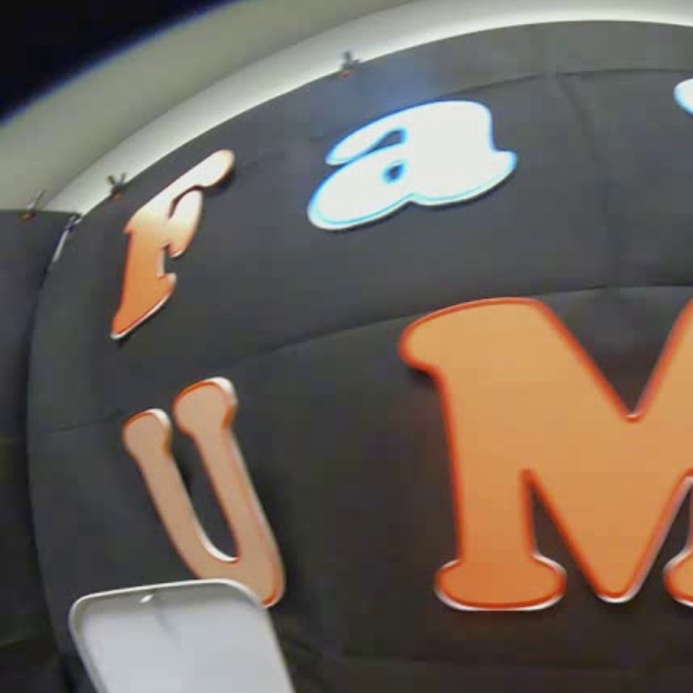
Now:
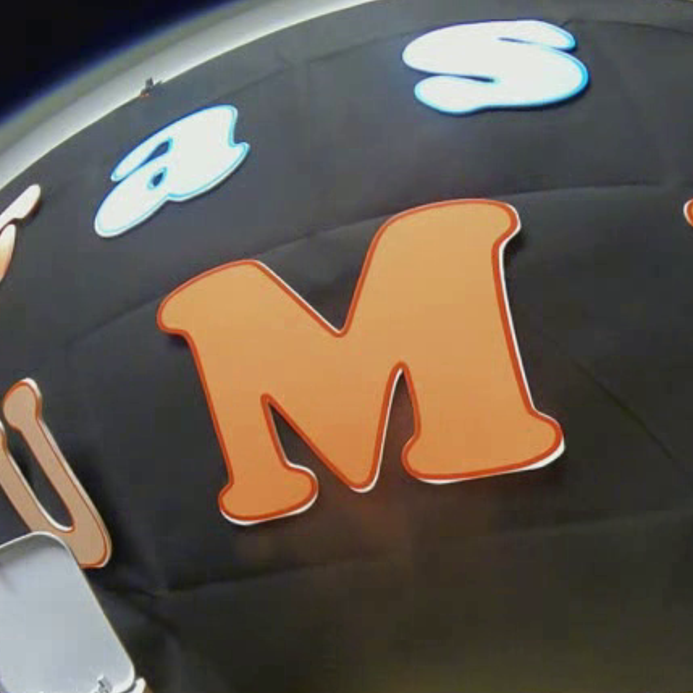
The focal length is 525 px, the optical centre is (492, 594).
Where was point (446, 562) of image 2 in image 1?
[677, 683]
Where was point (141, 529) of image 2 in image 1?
[324, 580]
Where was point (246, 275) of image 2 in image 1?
[526, 318]
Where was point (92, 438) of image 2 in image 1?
[282, 464]
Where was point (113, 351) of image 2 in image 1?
[328, 369]
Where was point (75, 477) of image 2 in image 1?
[257, 505]
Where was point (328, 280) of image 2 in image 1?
[623, 348]
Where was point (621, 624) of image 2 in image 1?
out of view
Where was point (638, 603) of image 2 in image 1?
out of view
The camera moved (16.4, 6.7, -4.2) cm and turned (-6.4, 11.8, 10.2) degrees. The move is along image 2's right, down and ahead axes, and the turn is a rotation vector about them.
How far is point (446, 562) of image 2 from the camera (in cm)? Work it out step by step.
Same point in image 1: (677, 683)
Lens distortion: too large to triangulate
Estimated depth ≈ 66.9 cm
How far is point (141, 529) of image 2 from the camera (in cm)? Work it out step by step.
Same point in image 1: (324, 580)
Lens distortion: too large to triangulate
Estimated depth ≈ 63.6 cm
